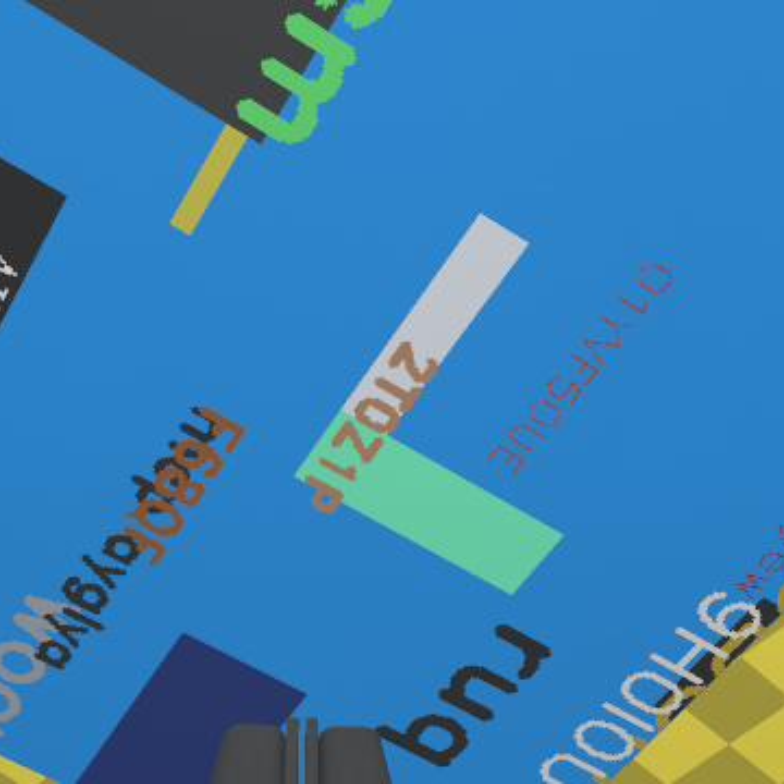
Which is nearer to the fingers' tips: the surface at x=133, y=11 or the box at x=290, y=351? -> That's the box.
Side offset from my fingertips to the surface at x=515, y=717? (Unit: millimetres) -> 34 mm to the right, more or less.
